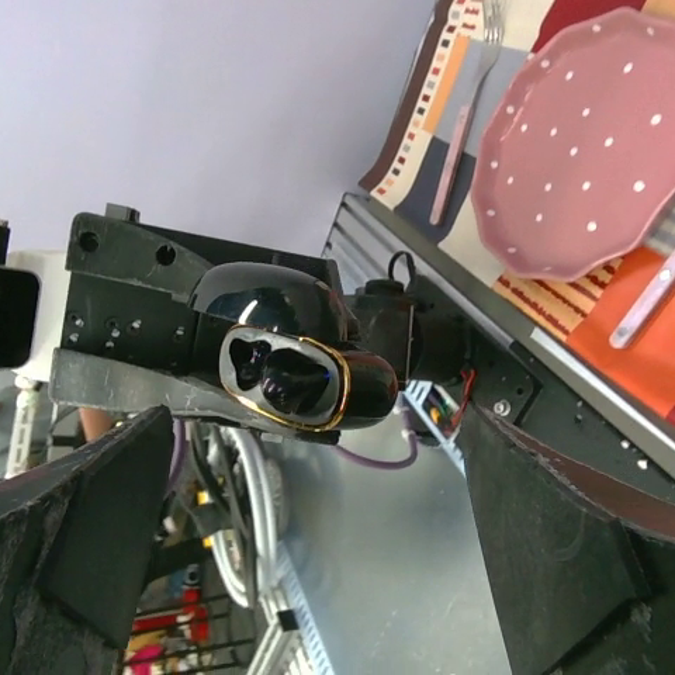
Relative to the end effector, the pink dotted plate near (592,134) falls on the right.
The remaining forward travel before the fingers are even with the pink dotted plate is 29.9cm.
